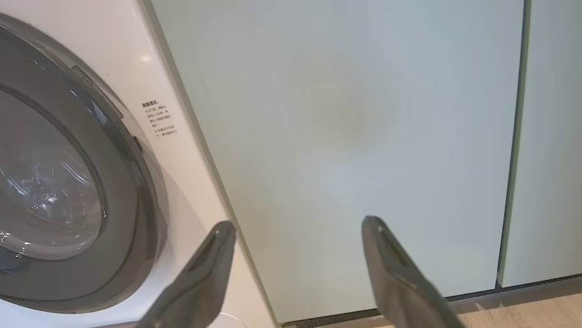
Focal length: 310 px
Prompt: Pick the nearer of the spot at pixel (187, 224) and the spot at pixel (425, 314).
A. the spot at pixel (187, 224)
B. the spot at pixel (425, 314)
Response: B. the spot at pixel (425, 314)

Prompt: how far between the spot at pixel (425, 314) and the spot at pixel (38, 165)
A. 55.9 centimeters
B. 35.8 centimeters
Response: A. 55.9 centimeters

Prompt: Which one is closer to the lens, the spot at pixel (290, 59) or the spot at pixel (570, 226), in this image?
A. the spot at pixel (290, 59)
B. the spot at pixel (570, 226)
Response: A. the spot at pixel (290, 59)

